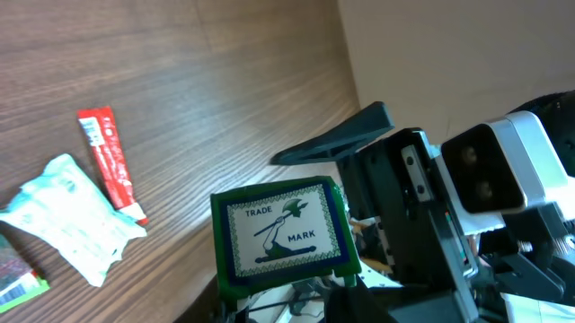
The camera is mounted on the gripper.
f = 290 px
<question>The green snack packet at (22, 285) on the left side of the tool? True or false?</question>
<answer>True</answer>
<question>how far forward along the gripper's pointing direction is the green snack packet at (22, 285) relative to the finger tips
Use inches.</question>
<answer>5.1 inches</answer>
